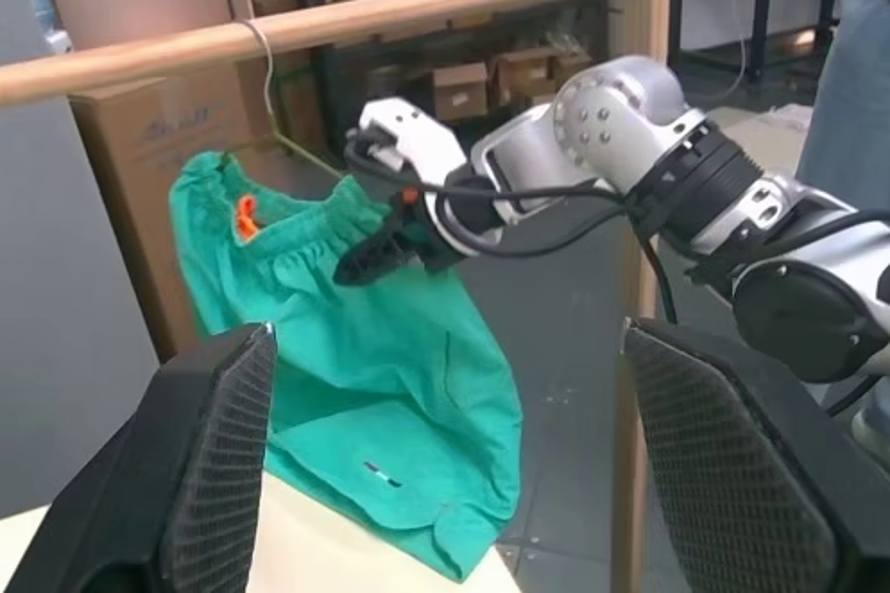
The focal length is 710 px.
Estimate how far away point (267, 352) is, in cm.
10.2
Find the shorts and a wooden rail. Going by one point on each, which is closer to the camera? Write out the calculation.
Shorts: pixel (360, 368), depth ≈ 52.1 cm
Wooden rail: pixel (233, 38), depth ≈ 39.6 cm
Compare the depths: 39.6 < 52.1
Closer: wooden rail
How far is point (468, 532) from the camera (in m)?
0.47
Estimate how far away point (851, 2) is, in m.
0.99
